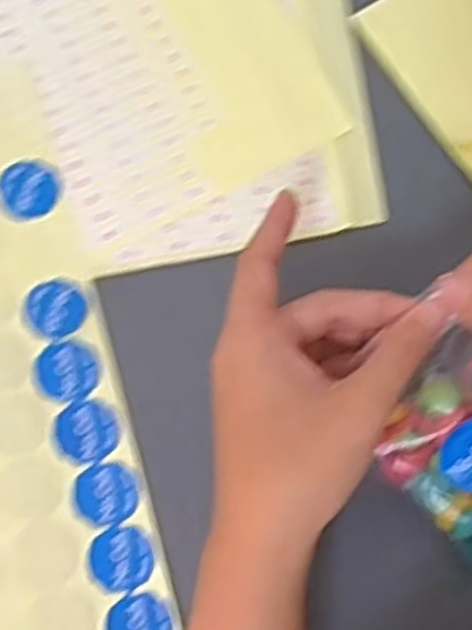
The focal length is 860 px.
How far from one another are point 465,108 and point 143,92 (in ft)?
0.515

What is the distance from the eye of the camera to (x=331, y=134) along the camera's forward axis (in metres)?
0.422

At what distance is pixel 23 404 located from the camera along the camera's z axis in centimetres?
39.6

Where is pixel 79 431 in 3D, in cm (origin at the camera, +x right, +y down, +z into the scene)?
(-6.9, 5.3, 39.1)

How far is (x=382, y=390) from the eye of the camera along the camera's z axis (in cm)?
30.1

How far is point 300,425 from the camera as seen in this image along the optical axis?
29.5 centimetres

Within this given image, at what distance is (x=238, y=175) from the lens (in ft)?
1.395

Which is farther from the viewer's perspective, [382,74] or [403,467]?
[382,74]

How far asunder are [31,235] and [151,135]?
75mm

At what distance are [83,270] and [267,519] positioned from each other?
17.7 cm

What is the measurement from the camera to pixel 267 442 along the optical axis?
291 mm

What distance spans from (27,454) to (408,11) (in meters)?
0.277

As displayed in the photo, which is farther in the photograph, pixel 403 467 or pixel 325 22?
pixel 325 22

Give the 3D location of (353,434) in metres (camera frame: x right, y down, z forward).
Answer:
(0.042, 0.042, 0.297)

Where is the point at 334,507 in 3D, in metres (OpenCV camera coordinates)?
(0.034, 0.067, 0.292)

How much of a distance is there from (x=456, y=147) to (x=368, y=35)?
73 millimetres

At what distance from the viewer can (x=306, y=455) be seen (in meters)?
0.291

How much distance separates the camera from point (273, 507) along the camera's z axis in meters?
0.286

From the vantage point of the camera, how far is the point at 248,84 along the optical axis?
439 mm

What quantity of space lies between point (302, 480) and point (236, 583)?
41mm
